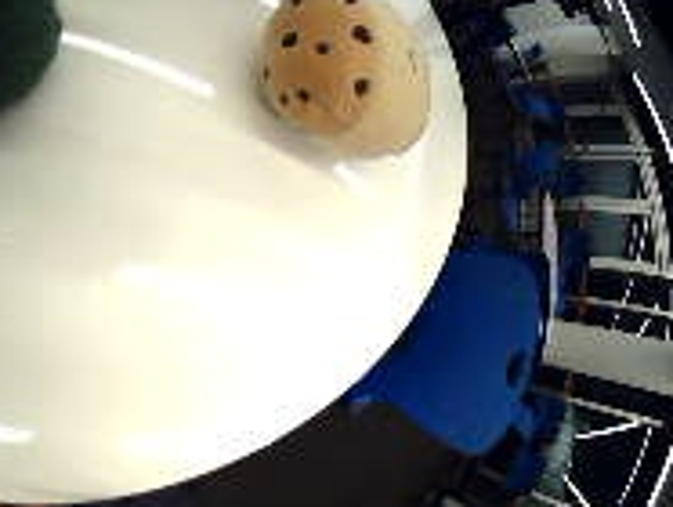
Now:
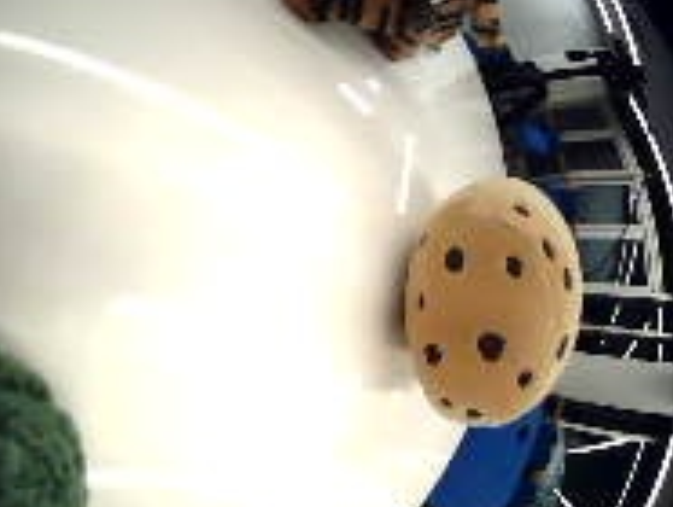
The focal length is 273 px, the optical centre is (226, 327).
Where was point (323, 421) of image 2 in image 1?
[199, 141]
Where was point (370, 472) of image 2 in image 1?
[273, 228]
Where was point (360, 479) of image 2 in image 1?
[260, 227]
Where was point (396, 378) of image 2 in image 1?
[277, 142]
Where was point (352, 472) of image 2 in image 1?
[247, 211]
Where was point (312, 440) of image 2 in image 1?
[191, 152]
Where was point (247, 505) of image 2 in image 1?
[137, 186]
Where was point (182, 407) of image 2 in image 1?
[96, 103]
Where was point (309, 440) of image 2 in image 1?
[187, 150]
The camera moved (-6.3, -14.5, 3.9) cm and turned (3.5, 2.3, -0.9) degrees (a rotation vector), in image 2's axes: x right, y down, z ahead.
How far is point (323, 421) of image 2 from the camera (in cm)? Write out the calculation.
Same point in image 1: (199, 141)
Lens distortion: too large to triangulate
Depth by eye: about 11.2 cm
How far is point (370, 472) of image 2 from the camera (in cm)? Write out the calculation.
Same point in image 1: (273, 228)
Lens distortion: too large to triangulate
Depth by eye: about 14.3 cm
